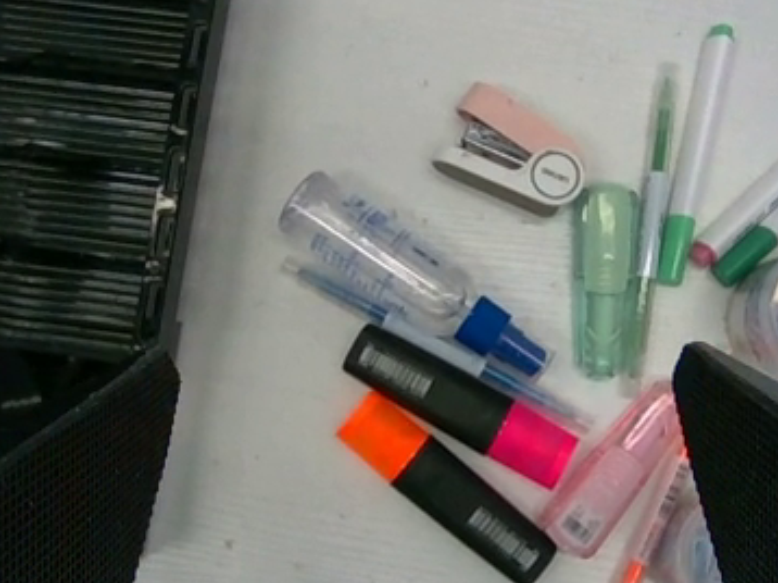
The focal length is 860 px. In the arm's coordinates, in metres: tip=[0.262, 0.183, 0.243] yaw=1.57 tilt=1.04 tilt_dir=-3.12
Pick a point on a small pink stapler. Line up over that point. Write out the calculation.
Small pink stapler: at (513, 157)
Spot straight below the gripper: (452, 373)
Gap right in the picture: about 0.027 m
Gap up in the picture: about 0.092 m
Picture right, in the arm's axes = (cos(yaw), sin(yaw)) = (cos(1.57), sin(1.57)) = (0.001, 1.000)
Picture up, in the arm's axes = (-sin(yaw), cos(yaw)) = (-1.000, 0.001)
Move = gap right * picture right + gap up * picture up = 0.027 * (0.001, 1.000) + 0.092 * (-1.000, 0.001) = (-0.092, 0.027) m
Goal = tip + move = (0.262, 0.183) + (-0.092, 0.027) = (0.170, 0.210) m
Length of the move = sqrt((-0.092)^2 + 0.027^2) = 0.096 m
Already lined up (within 0.02 m)? 0.096 >= 0.02, so no
